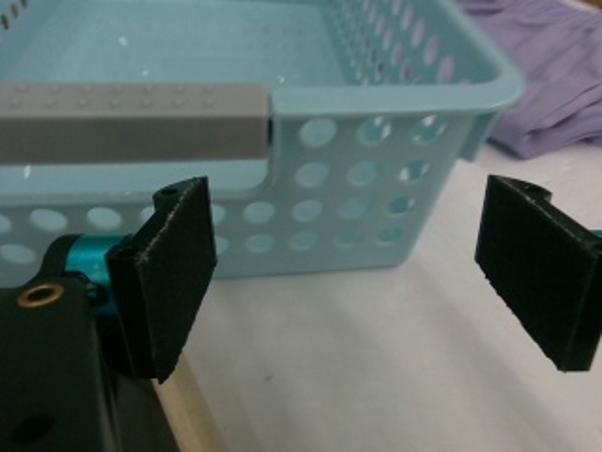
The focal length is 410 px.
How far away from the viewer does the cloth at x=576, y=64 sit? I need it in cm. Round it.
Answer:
Approximately 25cm.
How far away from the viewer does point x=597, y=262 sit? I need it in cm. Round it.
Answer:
Approximately 7cm.
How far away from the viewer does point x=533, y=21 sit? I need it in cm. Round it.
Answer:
Approximately 30cm.
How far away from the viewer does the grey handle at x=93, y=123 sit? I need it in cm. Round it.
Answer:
Approximately 8cm.
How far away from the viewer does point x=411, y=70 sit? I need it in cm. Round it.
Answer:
Approximately 18cm.
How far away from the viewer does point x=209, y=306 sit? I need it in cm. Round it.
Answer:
Approximately 15cm.
